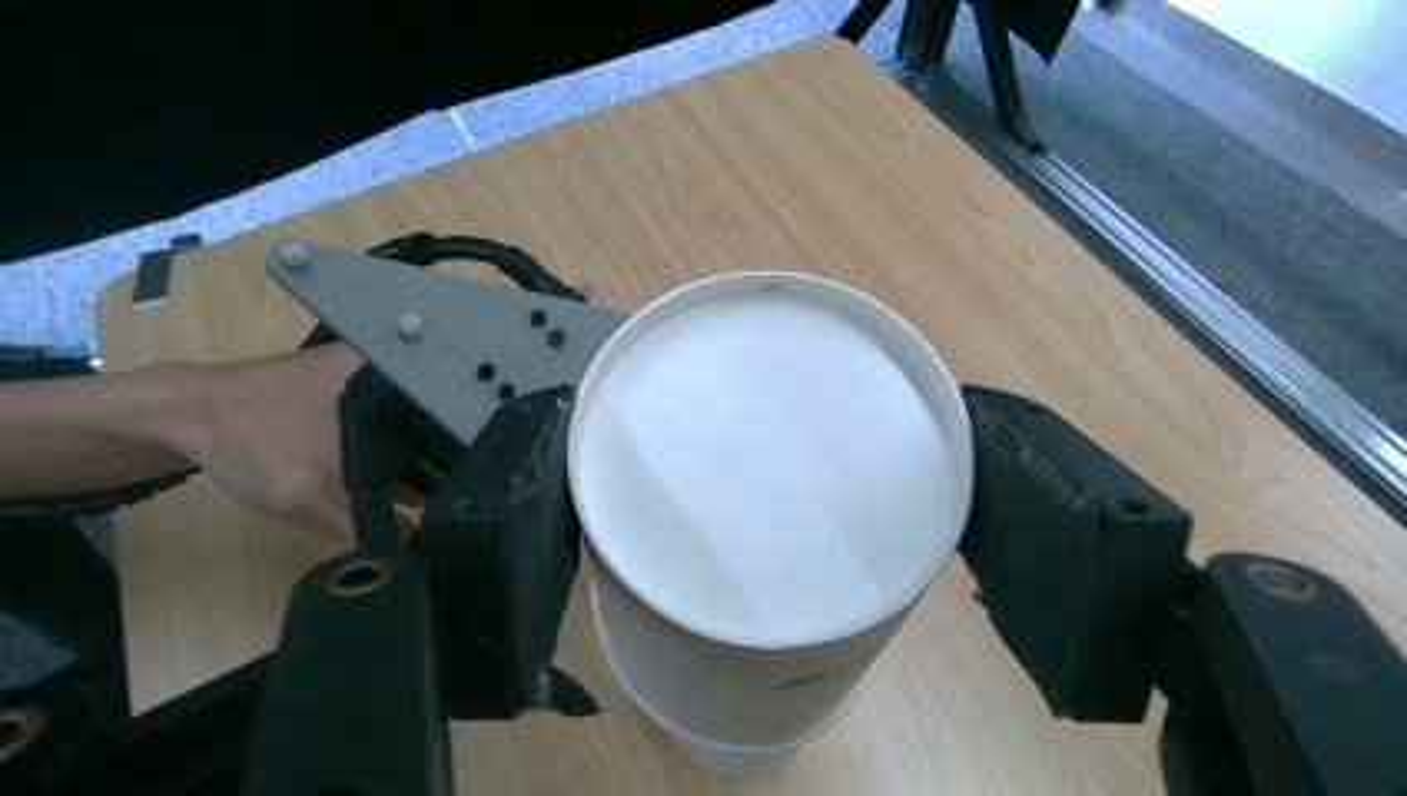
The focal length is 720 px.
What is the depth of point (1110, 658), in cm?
7.2
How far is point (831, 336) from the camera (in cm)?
9.9
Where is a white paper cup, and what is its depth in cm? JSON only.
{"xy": [768, 446], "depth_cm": 9.1}
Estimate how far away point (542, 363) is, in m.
0.185
